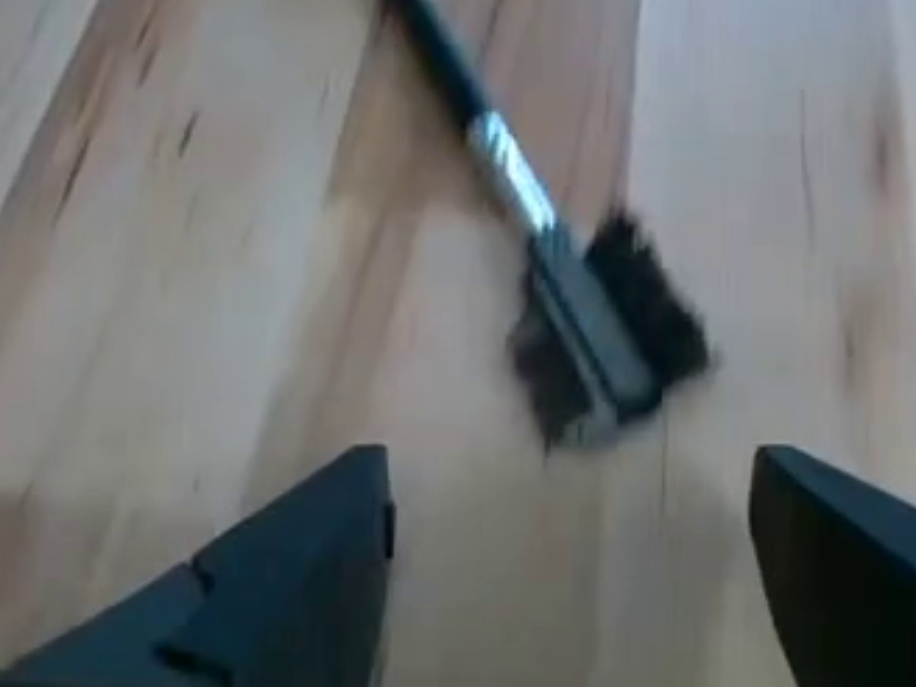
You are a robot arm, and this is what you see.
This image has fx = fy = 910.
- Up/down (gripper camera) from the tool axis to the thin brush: Up.
